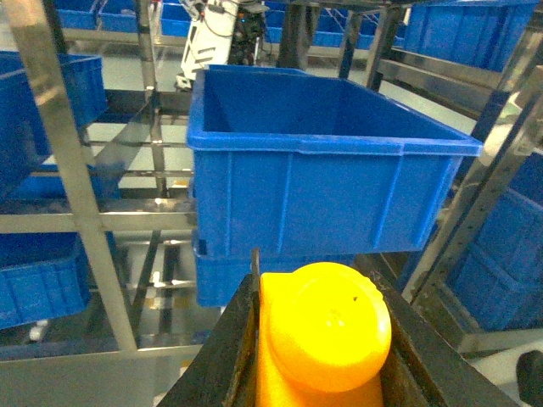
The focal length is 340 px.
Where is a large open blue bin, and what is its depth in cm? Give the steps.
Position in the image: (331, 181)
Edges: (195, 163), (461, 159)
Apparent span = √((461 - 195)² + (163 - 159)²) = 266 px
Actual span ≈ 33.0 cm
Depth = focal length · actual span / apparent span = 340 · 33.0 / 266 = 42.2 cm
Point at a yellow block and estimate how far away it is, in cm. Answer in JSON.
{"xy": [327, 335], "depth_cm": 6.7}
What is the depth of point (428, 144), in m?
0.401
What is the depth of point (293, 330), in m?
0.068
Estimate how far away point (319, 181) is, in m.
0.404
